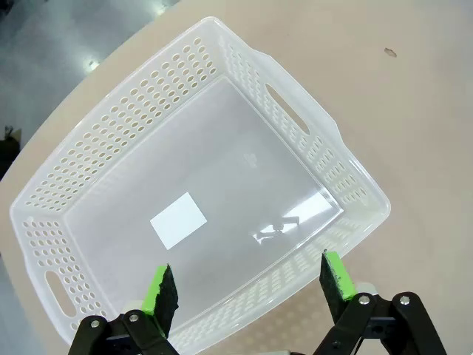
If a crop mistakenly cut the part of the white perforated basket at column 132, row 111 out of the photo, which half was kept, right or left? -> right
A crop window starts centred on the image; to move it farther from the white perforated basket at column 132, row 111, should it slide right or left? -> right
